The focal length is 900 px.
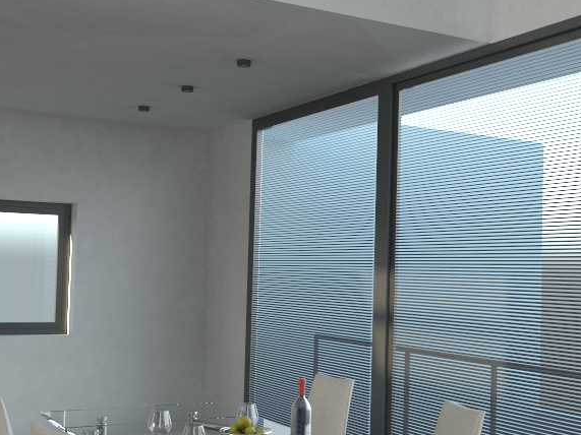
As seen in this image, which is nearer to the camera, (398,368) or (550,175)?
(550,175)

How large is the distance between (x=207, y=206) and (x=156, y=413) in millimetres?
4418

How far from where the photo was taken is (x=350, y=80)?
5.77m

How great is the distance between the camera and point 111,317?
25.3 ft

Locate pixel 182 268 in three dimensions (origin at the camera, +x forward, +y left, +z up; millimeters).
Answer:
(8010, 943, -453)

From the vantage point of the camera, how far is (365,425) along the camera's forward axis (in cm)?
560

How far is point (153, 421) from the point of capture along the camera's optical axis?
3810mm

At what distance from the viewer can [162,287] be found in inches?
312

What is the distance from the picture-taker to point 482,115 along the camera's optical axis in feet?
15.7

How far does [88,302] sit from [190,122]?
1725 millimetres

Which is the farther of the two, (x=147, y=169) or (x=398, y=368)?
(x=147, y=169)

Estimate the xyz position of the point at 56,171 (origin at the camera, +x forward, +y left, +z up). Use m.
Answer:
(7.56, 1.91, 0.38)

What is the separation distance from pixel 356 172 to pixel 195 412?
2.02m

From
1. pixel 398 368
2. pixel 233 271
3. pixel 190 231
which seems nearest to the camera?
pixel 398 368

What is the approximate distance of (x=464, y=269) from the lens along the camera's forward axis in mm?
4845

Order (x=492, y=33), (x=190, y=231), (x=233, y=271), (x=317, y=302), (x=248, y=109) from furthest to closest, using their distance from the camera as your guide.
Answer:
1. (x=190, y=231)
2. (x=233, y=271)
3. (x=248, y=109)
4. (x=317, y=302)
5. (x=492, y=33)

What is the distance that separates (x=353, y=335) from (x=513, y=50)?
2140 millimetres

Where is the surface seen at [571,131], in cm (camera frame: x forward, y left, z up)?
(418, -132, 41)

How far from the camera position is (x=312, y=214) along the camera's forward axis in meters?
6.40

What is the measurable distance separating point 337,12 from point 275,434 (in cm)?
198

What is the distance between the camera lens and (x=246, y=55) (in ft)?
17.1

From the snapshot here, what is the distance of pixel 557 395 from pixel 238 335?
368 centimetres

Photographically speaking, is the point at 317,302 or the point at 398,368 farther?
the point at 317,302
